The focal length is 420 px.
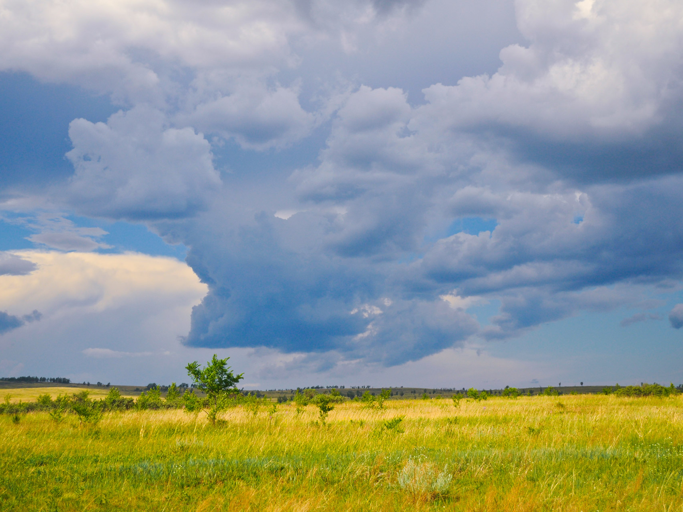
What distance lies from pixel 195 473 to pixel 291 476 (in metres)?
1.74

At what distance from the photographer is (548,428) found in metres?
13.6

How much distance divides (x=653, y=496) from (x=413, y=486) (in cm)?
350

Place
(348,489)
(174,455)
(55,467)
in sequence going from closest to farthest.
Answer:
(348,489)
(55,467)
(174,455)

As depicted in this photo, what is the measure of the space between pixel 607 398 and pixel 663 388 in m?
13.5

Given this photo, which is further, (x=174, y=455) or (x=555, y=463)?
(x=174, y=455)

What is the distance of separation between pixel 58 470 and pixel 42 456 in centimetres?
231

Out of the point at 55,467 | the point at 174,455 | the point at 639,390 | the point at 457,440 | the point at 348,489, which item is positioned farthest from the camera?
the point at 639,390

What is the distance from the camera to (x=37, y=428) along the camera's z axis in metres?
15.4

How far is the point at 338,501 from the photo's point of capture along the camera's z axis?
6.45 m

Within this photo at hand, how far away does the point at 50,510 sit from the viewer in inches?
236

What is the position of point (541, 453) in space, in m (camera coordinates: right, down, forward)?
(4.23, 4.18, 8.71)

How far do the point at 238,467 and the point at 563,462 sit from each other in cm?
639

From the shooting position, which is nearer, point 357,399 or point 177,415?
point 177,415

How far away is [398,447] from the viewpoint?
11.2 m

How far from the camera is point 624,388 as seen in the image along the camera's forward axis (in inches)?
1953

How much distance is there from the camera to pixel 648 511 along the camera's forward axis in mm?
5646

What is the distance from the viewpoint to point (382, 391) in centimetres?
3530

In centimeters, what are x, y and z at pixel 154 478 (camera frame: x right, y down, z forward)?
(-332, 397, 753)

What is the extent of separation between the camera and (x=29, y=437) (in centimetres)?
1339

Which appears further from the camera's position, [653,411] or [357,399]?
[357,399]

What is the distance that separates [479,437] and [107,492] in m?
9.56

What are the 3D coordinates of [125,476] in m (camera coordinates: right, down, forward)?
(-3.90, 4.00, 7.66)
